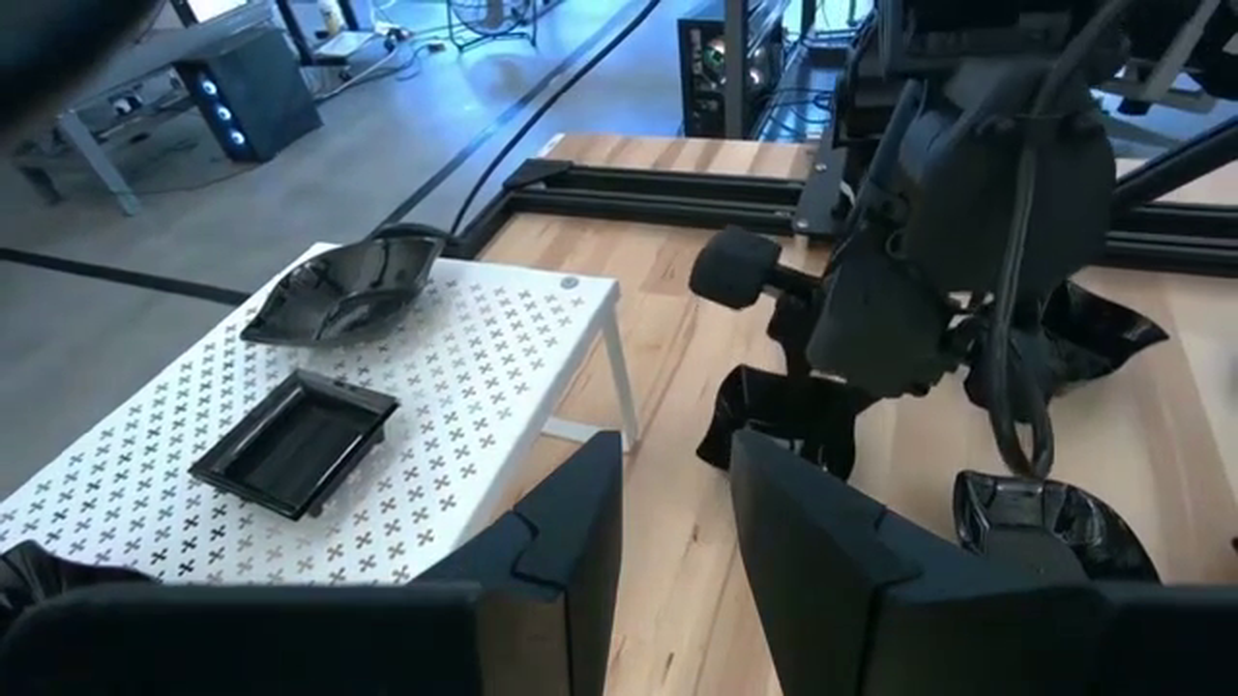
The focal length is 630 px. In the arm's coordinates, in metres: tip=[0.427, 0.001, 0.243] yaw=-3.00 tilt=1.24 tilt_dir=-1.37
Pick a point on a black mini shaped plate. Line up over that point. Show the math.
Black mini shaped plate: pixel (281, 461)
Where the gripper would land: below the picture
Offset right in the picture ≈ -0.171 m
Offset up in the picture ≈ 0.101 m
Picture right, in the arm's axes = (cos(yaw), sin(yaw)) = (cos(-3.00), sin(-3.00)) = (-0.990, -0.141)
Picture up, in the arm's axes = (-sin(yaw), cos(yaw)) = (0.141, -0.990)
Move = offset right × picture right + offset up × picture up = -0.171 × (-0.990, -0.141) + 0.101 × (0.141, -0.990) = (0.184, -0.076) m
Target = tip + move = (0.427, 0.001) + (0.184, -0.076) = (0.611, -0.075) m
Distance to move = √(0.184² + (-0.076)²) = 0.199 m
Lined up already (within 0.02 m)? 0.199 ≥ 0.02, so no
